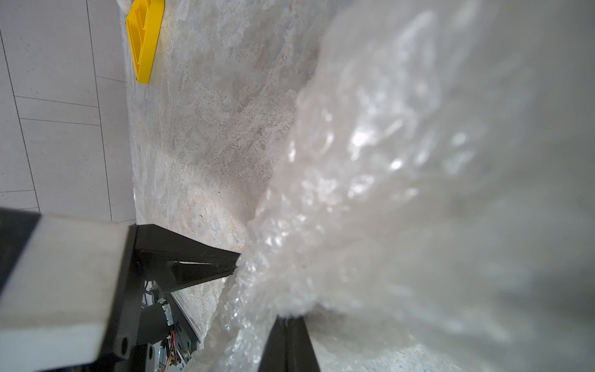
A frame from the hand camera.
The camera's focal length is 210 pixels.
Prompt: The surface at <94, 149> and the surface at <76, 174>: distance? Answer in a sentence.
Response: The distance separating the surface at <94, 149> and the surface at <76, 174> is roughly 7.0cm.

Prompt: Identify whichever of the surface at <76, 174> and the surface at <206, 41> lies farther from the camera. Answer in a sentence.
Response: Given the surface at <76, 174> and the surface at <206, 41>, the farther one from the lens is the surface at <76, 174>.

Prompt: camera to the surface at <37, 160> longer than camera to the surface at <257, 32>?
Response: Yes

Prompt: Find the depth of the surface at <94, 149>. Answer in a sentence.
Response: The camera is separated from the surface at <94, 149> by 51.3cm.

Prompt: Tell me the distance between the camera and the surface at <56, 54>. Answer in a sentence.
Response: Looking through the camera, the surface at <56, 54> is about 44.1cm away.

